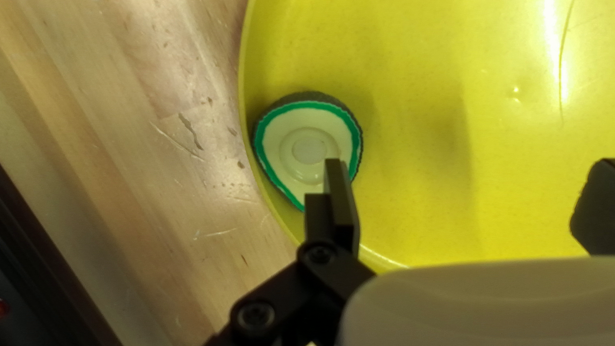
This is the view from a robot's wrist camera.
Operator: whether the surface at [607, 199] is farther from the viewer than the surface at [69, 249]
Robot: no
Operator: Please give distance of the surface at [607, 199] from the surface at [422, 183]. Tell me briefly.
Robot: Approximately 9.1 cm.
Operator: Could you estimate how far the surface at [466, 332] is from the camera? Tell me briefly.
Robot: Around 6.7 cm.
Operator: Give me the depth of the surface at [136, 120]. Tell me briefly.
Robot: Close to 21.1 cm.
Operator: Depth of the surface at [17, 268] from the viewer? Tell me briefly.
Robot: Its depth is about 19.5 cm.
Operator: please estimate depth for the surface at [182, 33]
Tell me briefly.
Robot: Looks like 19.1 cm.
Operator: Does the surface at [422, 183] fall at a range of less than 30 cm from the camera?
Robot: yes
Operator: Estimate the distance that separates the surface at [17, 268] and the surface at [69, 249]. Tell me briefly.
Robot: Straight line: 5.4 cm.
